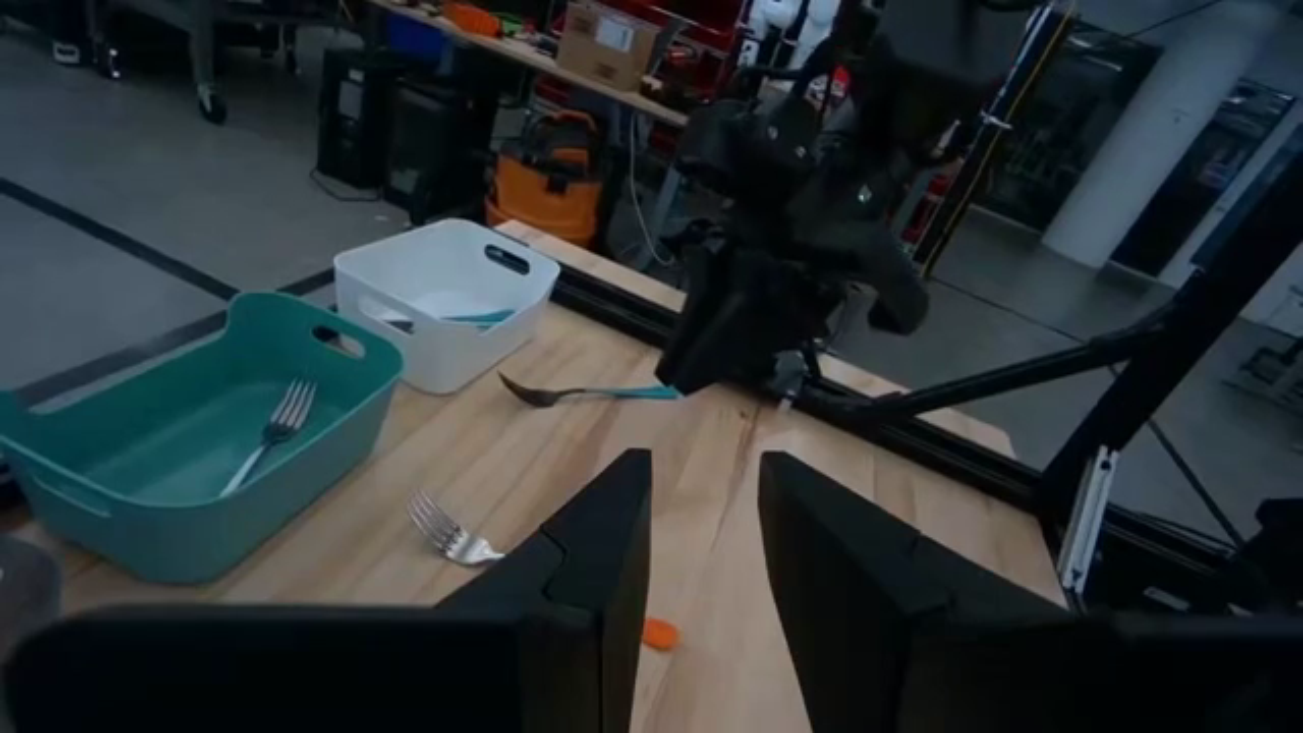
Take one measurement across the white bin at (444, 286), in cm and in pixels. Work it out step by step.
Physical size ≈ 15.5 cm
Edges: (399, 236), (509, 350)
Apparent size = sqrt((509 - 399)^2 + (350 - 236)^2) = 158 px
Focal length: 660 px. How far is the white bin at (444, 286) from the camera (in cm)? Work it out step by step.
Depth = focal length * physical size / apparent size = 660 * 15.5 / 158 = 64.7 cm
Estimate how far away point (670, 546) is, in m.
0.52
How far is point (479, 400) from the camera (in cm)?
59.4
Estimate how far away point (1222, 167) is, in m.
4.60
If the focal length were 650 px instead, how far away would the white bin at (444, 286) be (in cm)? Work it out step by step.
Depth = focal length * physical size / apparent size = 650 * 15.5 / 158 = 63.8 cm
